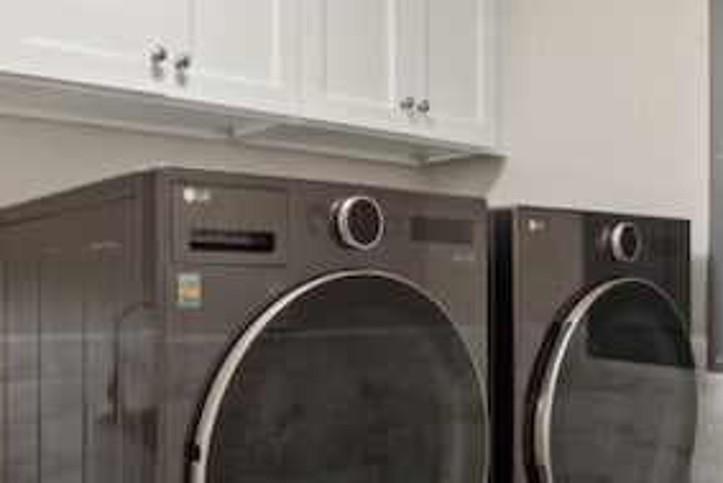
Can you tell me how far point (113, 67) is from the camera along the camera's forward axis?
1626 millimetres

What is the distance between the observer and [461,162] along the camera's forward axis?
2808 millimetres

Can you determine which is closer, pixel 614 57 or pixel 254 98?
pixel 254 98

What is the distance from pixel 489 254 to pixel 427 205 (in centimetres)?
26

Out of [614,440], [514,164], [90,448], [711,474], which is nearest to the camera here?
[90,448]

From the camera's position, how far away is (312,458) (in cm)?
123

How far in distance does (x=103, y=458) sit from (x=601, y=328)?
1.11m

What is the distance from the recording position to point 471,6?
2.50 metres

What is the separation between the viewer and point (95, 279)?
4.06ft

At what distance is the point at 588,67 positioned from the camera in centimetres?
248

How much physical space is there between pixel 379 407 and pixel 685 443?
105 centimetres

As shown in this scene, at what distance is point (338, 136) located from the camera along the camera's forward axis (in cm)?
231

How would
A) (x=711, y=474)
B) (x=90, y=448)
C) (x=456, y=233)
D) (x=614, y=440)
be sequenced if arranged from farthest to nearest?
(x=711, y=474) → (x=614, y=440) → (x=456, y=233) → (x=90, y=448)

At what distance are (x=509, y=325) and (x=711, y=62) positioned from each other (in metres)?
1.06

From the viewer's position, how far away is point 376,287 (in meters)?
1.33

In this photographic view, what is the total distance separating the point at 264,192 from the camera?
120 cm

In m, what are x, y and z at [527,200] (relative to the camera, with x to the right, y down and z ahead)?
(0.51, -0.12, 2.60)

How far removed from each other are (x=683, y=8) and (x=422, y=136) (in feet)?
2.44

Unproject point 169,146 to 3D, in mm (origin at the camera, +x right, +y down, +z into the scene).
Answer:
(-547, -266, 2148)

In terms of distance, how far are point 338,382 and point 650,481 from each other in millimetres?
1001

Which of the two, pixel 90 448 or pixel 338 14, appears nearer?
pixel 90 448

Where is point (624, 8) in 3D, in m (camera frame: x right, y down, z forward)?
(0.72, -0.65, 2.44)

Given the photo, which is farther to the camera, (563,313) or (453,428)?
(563,313)
